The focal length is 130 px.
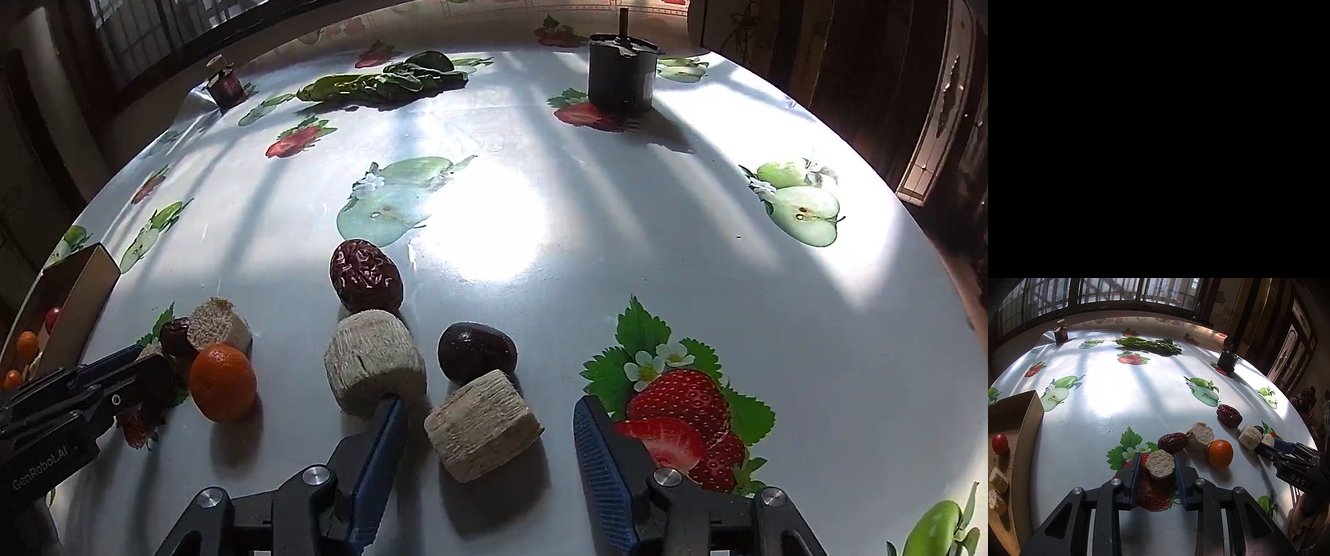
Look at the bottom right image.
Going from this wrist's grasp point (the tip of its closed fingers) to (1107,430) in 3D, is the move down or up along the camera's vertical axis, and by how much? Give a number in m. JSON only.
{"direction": "up", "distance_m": 0.025}

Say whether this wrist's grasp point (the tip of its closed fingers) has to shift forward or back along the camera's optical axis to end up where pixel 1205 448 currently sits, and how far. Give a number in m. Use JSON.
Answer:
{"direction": "forward", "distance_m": 0.020}

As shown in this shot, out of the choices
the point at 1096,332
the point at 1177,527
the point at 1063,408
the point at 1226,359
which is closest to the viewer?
the point at 1177,527

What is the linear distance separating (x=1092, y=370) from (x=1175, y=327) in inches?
17.70

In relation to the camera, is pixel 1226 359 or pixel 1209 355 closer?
pixel 1226 359

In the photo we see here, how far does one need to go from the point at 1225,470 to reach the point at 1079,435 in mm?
176

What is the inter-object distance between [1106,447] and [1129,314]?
3.847 feet

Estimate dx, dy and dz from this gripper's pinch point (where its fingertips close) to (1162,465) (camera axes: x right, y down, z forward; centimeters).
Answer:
(0.4, 0.4, -1.9)

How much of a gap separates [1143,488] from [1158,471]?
0.024m

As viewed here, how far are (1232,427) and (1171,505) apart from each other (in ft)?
0.476

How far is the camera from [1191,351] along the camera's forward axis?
39.6 cm

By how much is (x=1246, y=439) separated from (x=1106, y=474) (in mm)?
178

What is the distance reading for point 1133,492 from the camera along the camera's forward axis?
0.070 metres

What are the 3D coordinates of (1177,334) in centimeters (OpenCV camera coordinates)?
(8.3, -38.1, 48.3)

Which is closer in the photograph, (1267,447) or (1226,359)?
(1267,447)

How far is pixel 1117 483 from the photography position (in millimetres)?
73

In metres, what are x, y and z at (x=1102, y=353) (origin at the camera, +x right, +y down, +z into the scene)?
(-0.139, -0.171, 0.276)

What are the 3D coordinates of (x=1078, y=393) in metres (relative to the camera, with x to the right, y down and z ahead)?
(-0.124, -0.044, 0.172)

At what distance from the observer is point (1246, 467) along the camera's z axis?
0.467ft

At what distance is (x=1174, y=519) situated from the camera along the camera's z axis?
9.4cm

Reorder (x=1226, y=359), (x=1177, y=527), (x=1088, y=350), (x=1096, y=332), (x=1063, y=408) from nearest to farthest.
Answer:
1. (x=1177, y=527)
2. (x=1063, y=408)
3. (x=1088, y=350)
4. (x=1226, y=359)
5. (x=1096, y=332)

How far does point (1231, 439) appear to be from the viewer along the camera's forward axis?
0.170 meters

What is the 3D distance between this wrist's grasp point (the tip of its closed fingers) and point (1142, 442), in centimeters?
2.3

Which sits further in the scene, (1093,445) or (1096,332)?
(1096,332)

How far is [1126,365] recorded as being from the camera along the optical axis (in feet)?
0.804

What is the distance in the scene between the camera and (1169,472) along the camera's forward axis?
108 millimetres

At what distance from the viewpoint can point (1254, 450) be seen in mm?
159
